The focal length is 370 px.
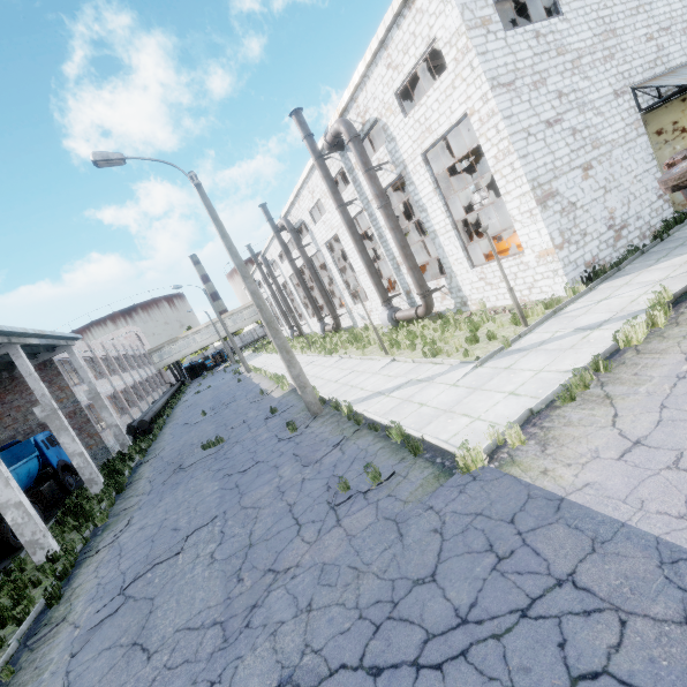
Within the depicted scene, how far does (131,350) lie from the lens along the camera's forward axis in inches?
1907

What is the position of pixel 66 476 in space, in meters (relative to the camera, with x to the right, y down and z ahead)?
(-15.06, 7.21, 20.36)

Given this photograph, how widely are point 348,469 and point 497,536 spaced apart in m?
3.88

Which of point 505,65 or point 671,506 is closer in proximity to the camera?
point 671,506

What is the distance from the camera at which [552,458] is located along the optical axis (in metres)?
5.49

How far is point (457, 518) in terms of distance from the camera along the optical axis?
530 cm

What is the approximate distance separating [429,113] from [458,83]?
1678 millimetres

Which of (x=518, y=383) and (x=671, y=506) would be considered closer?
(x=671, y=506)

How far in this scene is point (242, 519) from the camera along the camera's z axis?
27.4ft

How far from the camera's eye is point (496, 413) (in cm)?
743

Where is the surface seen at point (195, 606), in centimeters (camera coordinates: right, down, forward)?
(-246, 437, 626)

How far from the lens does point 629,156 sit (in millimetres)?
13132

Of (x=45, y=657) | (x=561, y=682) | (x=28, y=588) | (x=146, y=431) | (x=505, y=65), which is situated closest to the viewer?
(x=561, y=682)

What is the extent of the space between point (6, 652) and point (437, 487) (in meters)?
9.14

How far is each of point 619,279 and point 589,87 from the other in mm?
7003

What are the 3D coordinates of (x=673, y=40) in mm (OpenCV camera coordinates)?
(13018, -11935, 14147)

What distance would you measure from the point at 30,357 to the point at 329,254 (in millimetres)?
19725

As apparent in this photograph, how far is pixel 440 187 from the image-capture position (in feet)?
49.2

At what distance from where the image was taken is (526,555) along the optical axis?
426 cm

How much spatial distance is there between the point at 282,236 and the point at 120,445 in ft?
71.5

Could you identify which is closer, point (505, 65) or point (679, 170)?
point (679, 170)

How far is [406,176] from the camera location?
16.1 meters

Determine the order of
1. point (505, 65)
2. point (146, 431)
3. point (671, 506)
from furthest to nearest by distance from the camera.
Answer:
1. point (146, 431)
2. point (505, 65)
3. point (671, 506)
